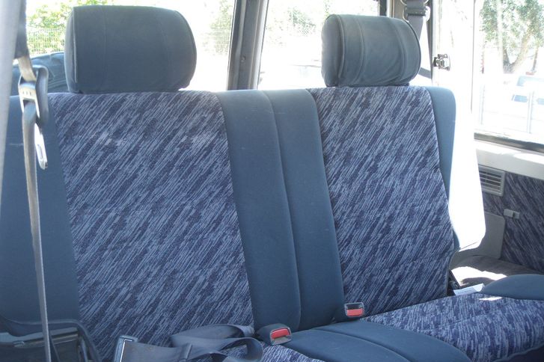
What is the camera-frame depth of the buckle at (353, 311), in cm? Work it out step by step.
Opposite edges: (344, 310), (365, 311)
True size parallel to the image plane ~ 4.7 cm
Size in the image = sqrt((365 - 344)**2 + (311 - 310)**2) = 21 px
Focal length ~ 660 px
Depth = focal length * true size / size in the image = 660 * 4.7 / 21 = 147.7 cm
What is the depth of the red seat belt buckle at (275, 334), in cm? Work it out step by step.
Opposite edges: (256, 336), (291, 332)
True size parallel to the image plane ~ 7.1 cm
Size in the image = sqrt((291 - 256)**2 + (336 - 332)**2) = 35 px
Depth = focal length * true size / size in the image = 660 * 7.1 / 35 = 133.9 cm
